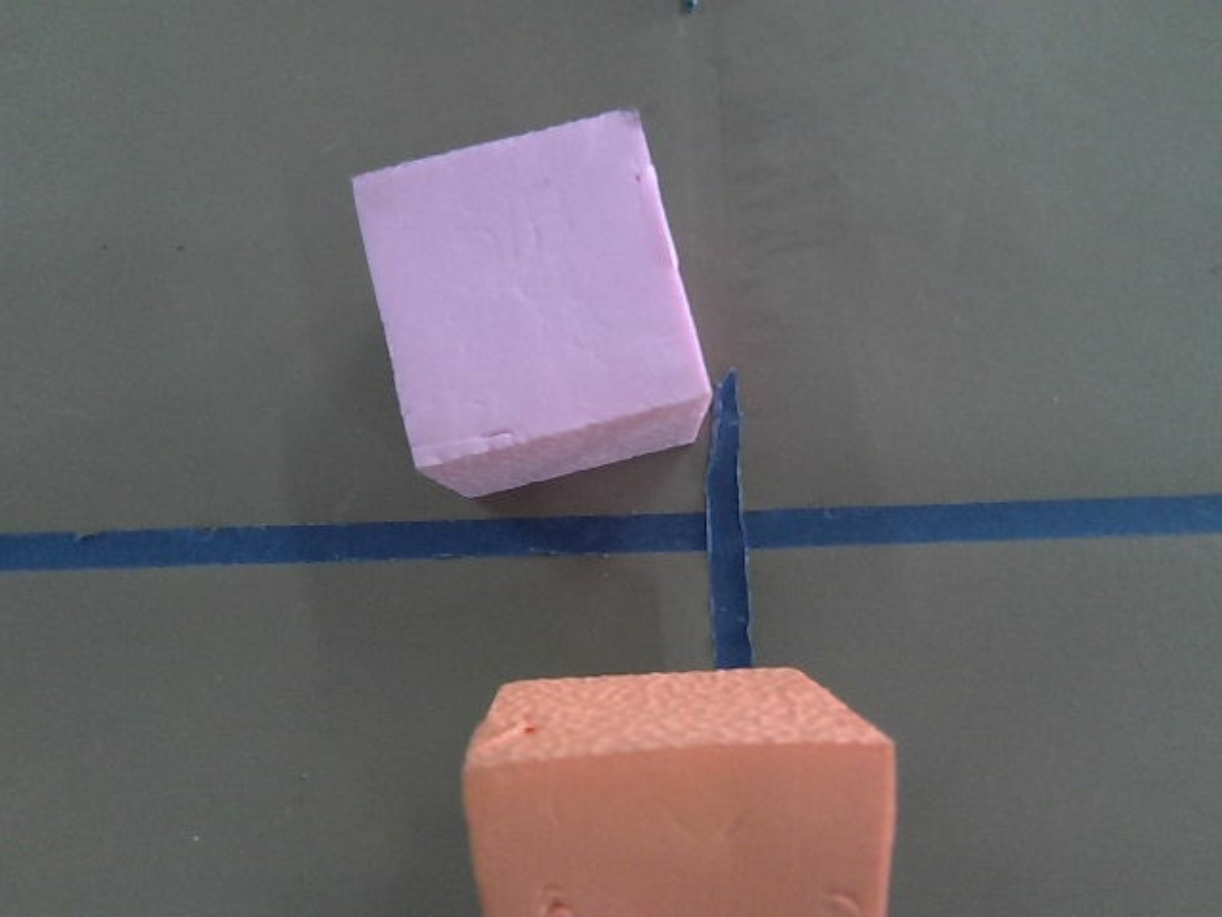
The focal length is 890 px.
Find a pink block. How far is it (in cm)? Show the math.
Position in the image: (533, 325)
Opposite edges: (389, 343), (678, 271)
Apparent span = √((678 − 389)² + (343 − 271)²) = 298 px
True span ≈ 5.8 cm
Depth = focal length × true span / apparent span = 890 × 5.8 / 298 = 17.3 cm
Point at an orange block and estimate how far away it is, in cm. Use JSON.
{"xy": [678, 795], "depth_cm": 11.8}
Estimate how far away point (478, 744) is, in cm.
12.4
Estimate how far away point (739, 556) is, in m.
0.22
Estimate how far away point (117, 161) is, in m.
0.24
